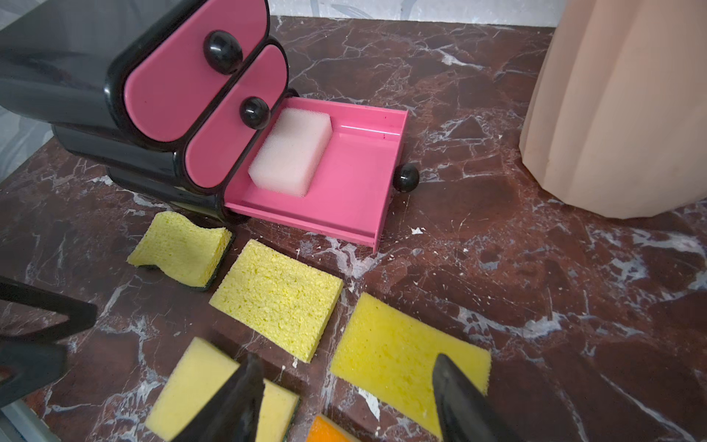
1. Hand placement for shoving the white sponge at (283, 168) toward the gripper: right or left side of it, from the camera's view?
left
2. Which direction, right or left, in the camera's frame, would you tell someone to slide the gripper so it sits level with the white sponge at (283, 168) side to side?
left
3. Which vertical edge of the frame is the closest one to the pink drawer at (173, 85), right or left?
left
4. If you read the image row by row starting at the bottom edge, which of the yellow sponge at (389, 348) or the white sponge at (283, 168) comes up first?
the yellow sponge
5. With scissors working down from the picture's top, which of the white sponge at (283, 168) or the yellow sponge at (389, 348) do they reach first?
the white sponge
